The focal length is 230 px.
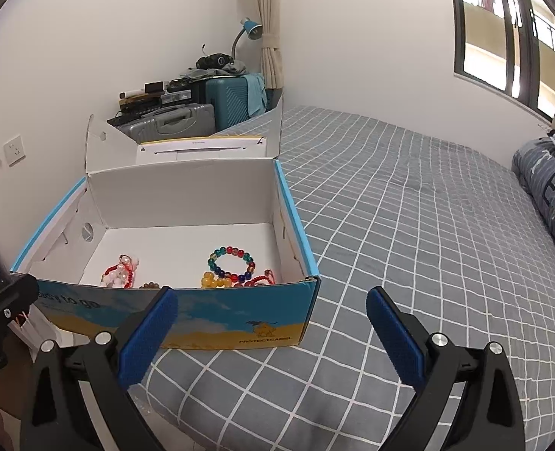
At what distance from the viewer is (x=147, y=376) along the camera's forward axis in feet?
0.607

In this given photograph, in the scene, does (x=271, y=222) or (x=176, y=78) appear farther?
(x=176, y=78)

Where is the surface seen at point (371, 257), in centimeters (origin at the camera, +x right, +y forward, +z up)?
(14.8, 34.3, -5.0)

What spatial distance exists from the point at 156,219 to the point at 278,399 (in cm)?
33.6

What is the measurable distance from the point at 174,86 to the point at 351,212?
960 millimetres

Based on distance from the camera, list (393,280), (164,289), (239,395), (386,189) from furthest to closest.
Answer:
(386,189) → (393,280) → (239,395) → (164,289)

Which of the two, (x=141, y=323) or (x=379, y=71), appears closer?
(x=141, y=323)

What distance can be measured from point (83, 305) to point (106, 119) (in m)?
0.936

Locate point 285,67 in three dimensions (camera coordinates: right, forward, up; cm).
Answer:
(5.0, 113.8, 92.3)

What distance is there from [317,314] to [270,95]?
130.0 cm

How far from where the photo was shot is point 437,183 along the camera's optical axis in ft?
2.094

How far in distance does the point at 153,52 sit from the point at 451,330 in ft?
4.378

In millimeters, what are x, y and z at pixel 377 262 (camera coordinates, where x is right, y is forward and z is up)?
(155, 334, -57)

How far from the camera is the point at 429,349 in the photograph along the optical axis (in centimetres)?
6.2

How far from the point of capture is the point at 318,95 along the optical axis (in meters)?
1.153

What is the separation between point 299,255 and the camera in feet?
0.666

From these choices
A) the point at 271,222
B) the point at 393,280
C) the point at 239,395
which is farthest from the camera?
the point at 271,222

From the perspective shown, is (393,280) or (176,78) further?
(176,78)

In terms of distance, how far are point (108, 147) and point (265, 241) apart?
14.76 inches

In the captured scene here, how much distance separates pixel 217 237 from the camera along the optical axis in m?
0.367

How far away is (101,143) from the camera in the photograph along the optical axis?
0.338m

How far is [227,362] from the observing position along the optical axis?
208 mm

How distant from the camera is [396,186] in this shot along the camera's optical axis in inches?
23.17
